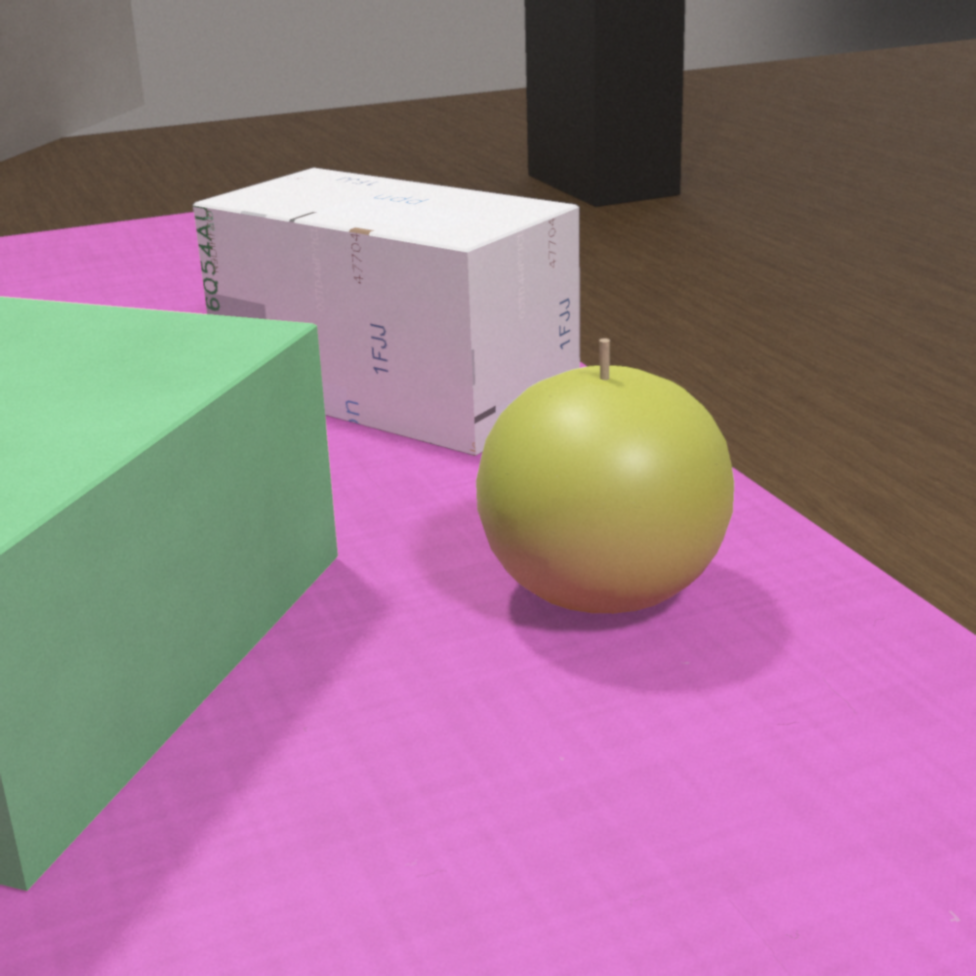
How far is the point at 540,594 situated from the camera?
1.162 feet

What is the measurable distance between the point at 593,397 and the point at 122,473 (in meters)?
0.117

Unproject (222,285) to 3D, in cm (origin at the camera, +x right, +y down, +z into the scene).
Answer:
(-9.7, -7.4, 50.5)

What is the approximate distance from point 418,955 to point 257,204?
30.9 cm

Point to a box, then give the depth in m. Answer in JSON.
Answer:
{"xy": [403, 293], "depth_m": 0.453}

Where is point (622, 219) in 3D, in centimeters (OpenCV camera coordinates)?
(33.2, -66.4, 341.3)

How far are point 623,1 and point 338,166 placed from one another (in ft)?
3.552

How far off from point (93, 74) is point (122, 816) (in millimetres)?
4881

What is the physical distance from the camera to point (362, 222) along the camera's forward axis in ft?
1.526

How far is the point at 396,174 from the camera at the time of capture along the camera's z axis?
3.945 metres

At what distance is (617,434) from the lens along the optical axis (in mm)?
333

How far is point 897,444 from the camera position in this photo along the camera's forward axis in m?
2.138

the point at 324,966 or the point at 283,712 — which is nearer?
the point at 324,966

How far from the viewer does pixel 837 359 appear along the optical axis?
8.140 ft

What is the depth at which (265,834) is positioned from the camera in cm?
29.0

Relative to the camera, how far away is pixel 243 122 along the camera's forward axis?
4740 millimetres

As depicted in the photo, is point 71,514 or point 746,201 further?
point 746,201

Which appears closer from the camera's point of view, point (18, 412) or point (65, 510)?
point (65, 510)
